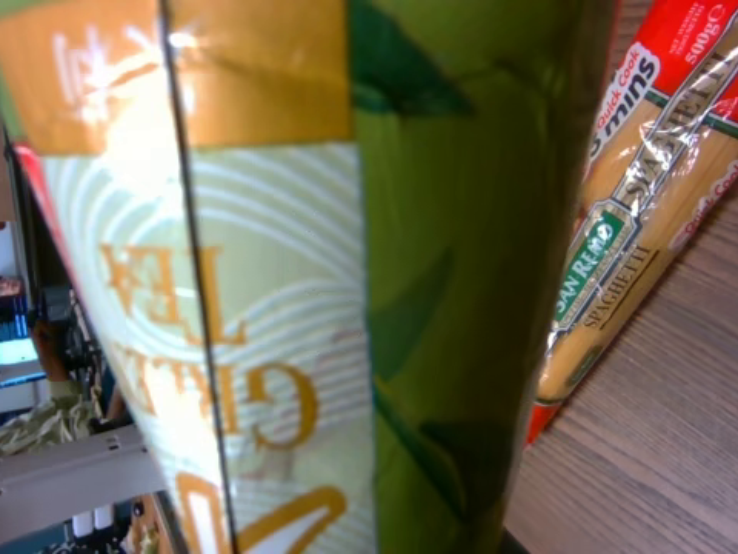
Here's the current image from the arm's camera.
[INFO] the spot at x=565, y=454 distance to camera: 13.4 inches
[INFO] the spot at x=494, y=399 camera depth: 2.5 inches
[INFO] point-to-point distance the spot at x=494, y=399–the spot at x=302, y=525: 1.1 inches
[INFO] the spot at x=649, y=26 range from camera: 9.5 inches
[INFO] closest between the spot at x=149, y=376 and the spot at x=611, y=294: the spot at x=149, y=376
